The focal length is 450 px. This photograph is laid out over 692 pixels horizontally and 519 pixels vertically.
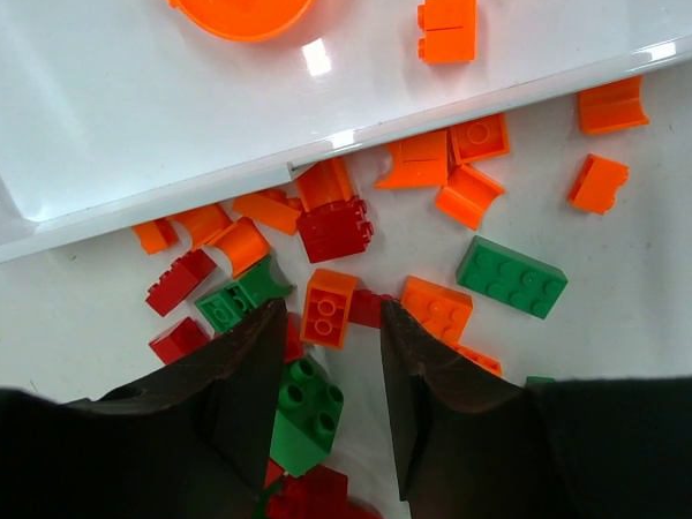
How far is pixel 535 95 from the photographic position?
0.100 meters

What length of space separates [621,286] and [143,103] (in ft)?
0.563

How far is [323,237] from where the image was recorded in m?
0.147

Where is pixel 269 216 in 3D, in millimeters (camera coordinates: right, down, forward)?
(-26, -15, 156)

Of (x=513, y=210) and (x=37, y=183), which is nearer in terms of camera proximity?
(x=513, y=210)

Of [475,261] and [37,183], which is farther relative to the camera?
[37,183]

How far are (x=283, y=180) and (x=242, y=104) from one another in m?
0.048

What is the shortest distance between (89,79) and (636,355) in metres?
0.211

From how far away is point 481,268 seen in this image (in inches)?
5.83

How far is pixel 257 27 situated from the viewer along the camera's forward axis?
0.119 meters

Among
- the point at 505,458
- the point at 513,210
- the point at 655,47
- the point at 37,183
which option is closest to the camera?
the point at 505,458

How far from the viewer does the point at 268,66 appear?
14.0cm

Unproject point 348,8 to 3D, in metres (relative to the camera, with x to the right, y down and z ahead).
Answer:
(0.001, -0.073, 0.130)

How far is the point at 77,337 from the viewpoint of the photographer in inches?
7.92

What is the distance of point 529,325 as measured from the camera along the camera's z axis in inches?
6.32

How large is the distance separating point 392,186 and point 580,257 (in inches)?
2.68

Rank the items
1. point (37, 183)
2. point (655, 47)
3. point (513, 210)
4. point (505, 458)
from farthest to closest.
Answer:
point (37, 183)
point (513, 210)
point (655, 47)
point (505, 458)

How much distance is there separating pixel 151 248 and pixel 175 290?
1.9 centimetres

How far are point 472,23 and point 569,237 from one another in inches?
2.93

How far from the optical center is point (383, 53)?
0.436 feet

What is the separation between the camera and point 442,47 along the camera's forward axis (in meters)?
0.117

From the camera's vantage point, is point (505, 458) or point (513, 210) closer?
point (505, 458)

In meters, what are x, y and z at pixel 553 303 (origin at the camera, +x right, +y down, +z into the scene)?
(0.068, 0.015, 0.147)
